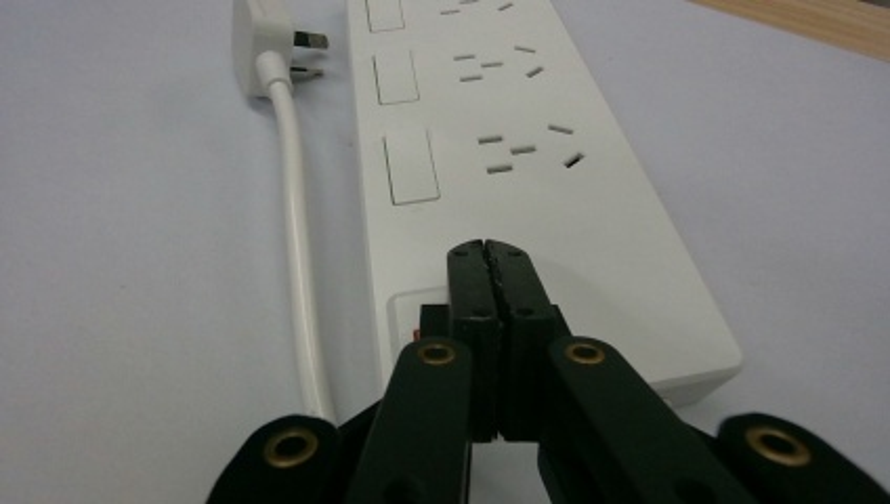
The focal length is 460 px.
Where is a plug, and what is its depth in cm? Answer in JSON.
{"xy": [267, 36], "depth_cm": 17.1}
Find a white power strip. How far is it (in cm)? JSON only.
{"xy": [498, 160], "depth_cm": 13.9}
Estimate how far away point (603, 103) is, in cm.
15.4
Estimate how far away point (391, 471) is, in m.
0.049
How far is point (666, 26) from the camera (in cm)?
22.2
